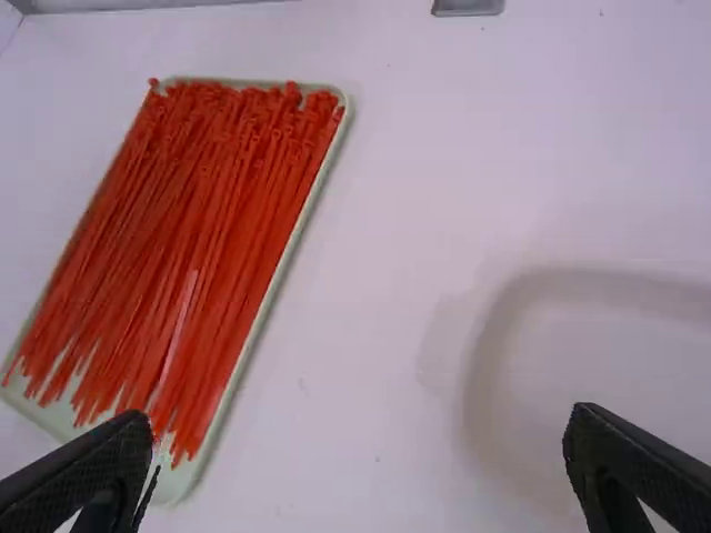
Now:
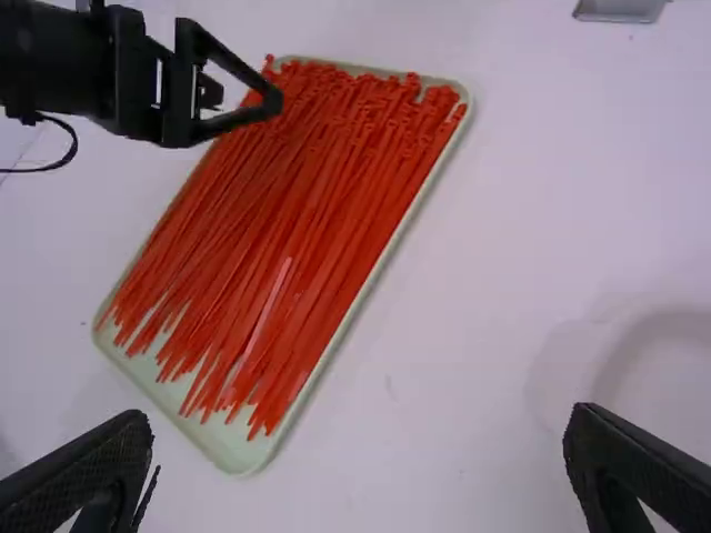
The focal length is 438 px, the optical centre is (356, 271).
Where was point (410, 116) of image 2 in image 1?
[293, 124]
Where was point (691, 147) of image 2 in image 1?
[540, 122]
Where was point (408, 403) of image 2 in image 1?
[322, 400]
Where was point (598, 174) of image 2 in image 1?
[466, 157]
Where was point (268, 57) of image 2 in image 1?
[152, 81]
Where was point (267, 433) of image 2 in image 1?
[189, 458]
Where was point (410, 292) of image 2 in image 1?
[312, 293]
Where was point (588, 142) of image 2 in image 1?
[455, 128]
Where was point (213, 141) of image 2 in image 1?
[106, 175]
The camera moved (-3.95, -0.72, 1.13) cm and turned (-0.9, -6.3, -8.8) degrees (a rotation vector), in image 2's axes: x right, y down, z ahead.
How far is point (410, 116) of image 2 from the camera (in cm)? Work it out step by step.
Match in image 1: (293, 124)
Lens distortion: small
Corrected for the turn = (293, 124) rotated by (0.9, 6.3, 8.8) degrees = (365, 113)
Shift in x = 365 - 410 = -45 px
Pixels from centre = 365 - 356 = 9 px
Depth = (focal length * move right - pixels from centre * move ahead) / shift = (438 * (-3.95) - 9 * 1.13) / (-45) = (-1730.1 - 10.17) / (-45) = -1740.27 / (-45) = 38.7 cm
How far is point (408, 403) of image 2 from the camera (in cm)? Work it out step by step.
Match in image 1: (322, 400)
Lens distortion: small
Corrected for the turn = (322, 400) rotated by (0.9, 6.3, 8.8) degrees = (351, 389)
Shift in x = 351 - 408 = -57 px
Pixels from centre = 351 - 356 = -5 px
Depth = (focal length * move right - pixels from centre * move ahead) / shift = (438 * (-3.95) - (-5) * 1.13) / (-57) = (-1730.1 - (-5.65)) / (-57) = -1724.45 / (-57) = 30.3 cm
